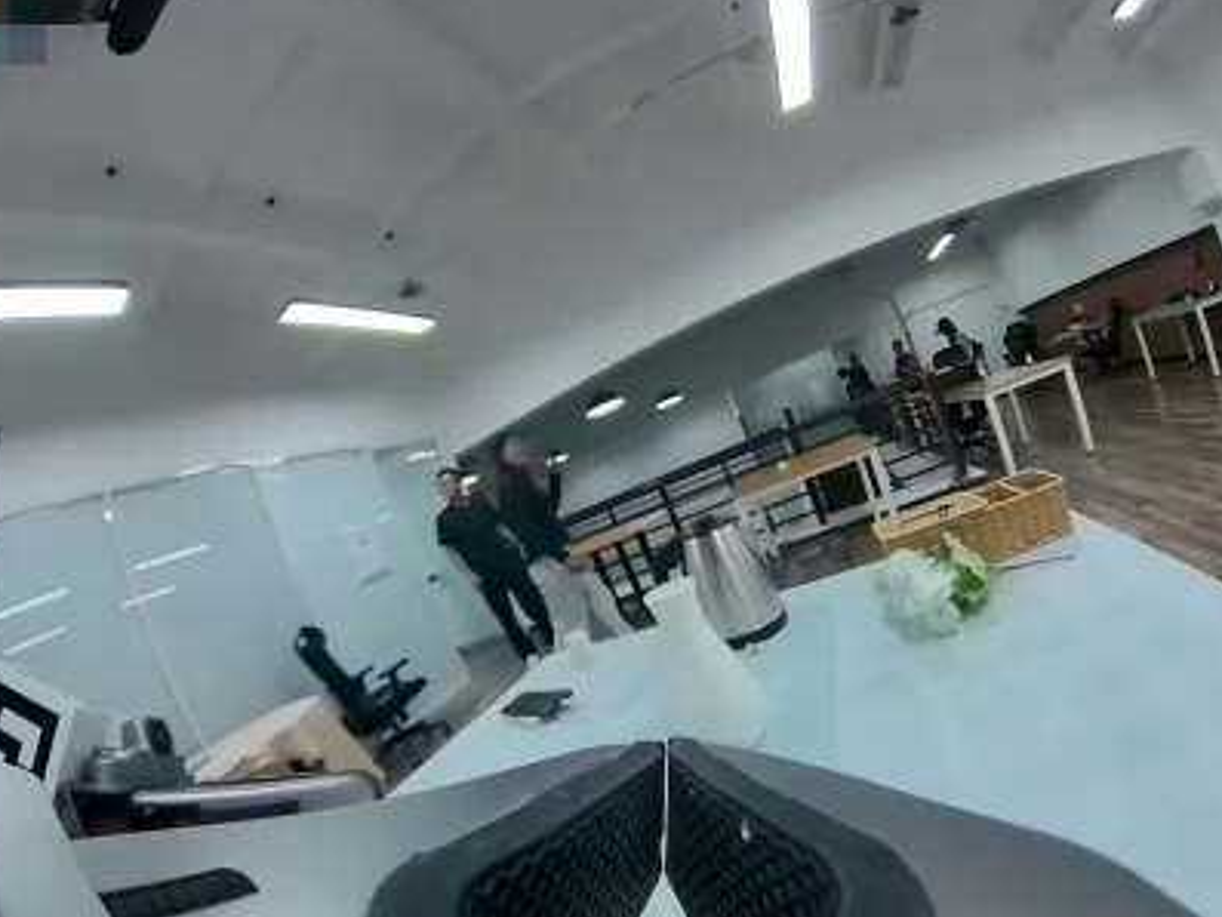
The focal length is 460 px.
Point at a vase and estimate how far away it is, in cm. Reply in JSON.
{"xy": [715, 700], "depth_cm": 46.5}
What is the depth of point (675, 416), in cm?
506.6
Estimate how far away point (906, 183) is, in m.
3.094
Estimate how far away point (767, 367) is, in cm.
486.5
